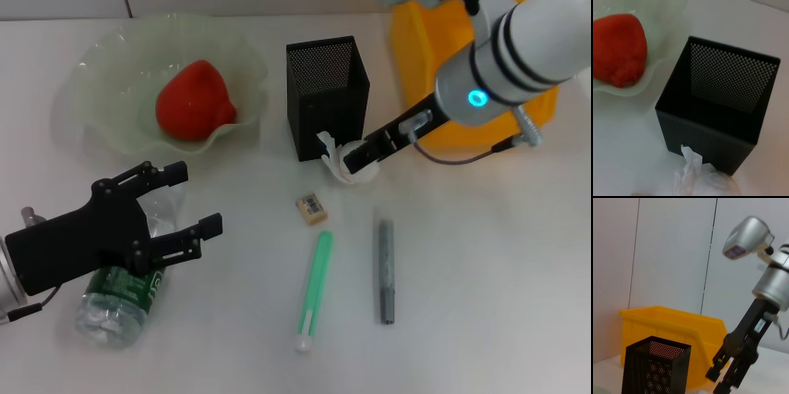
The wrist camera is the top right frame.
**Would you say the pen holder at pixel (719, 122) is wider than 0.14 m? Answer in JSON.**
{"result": false}

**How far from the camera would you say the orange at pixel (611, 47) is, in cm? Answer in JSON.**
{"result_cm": 28}

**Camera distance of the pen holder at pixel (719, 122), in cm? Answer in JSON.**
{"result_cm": 27}

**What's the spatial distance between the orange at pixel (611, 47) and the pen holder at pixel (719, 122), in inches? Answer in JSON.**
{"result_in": 6}

